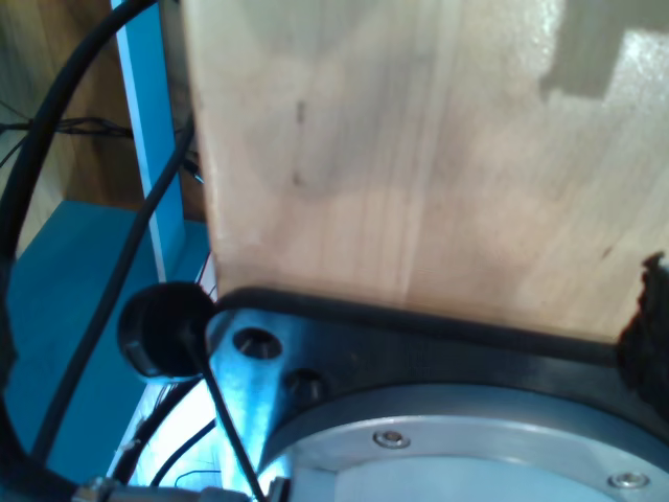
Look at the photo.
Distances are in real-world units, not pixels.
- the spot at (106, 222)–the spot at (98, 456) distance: 49.8 centimeters
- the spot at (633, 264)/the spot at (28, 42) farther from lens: The spot at (28, 42)
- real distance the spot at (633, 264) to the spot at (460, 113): 4.7 centimeters
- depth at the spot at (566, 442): 13.8 centimeters
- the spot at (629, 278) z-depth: 12.7 centimeters
